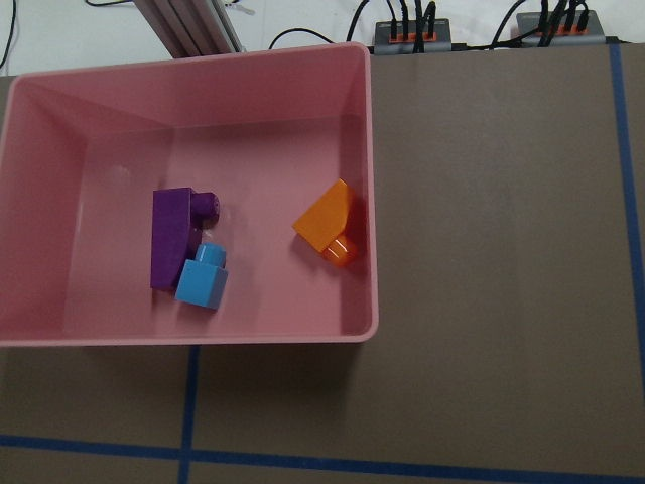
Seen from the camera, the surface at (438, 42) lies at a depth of 56.8 cm.
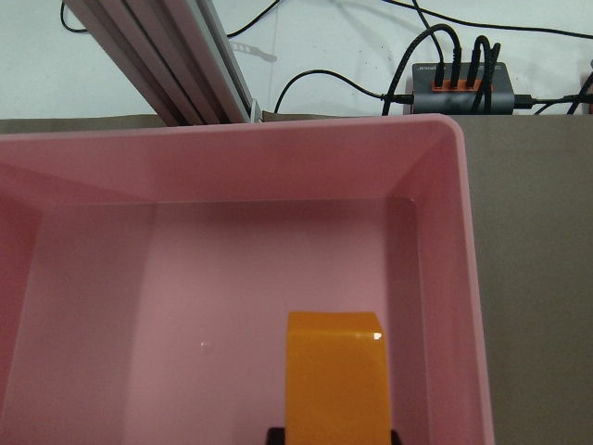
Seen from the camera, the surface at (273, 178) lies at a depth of 29.4 cm.
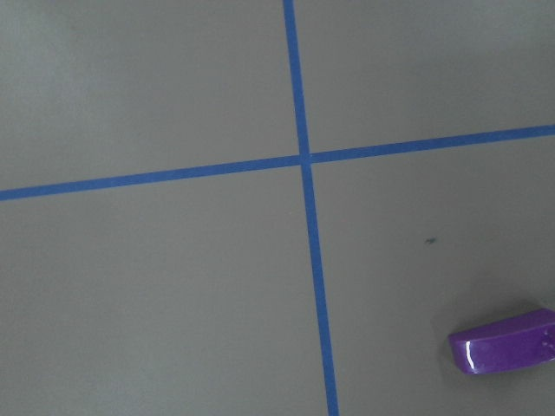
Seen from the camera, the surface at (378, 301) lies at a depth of 38.7 cm.
